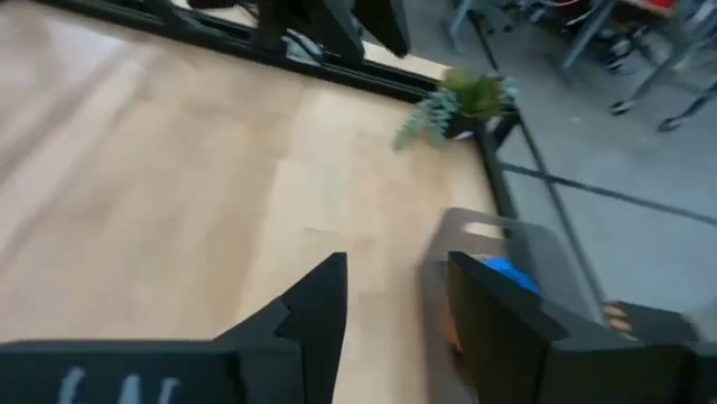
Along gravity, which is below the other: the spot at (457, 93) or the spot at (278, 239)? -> The spot at (278, 239).
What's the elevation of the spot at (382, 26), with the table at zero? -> 22.2 cm.
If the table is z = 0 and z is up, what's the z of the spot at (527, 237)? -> 6.6 cm.
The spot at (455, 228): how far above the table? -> 6.7 cm.
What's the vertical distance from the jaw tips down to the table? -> 22.5 cm.
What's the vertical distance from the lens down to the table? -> 31.3 cm.
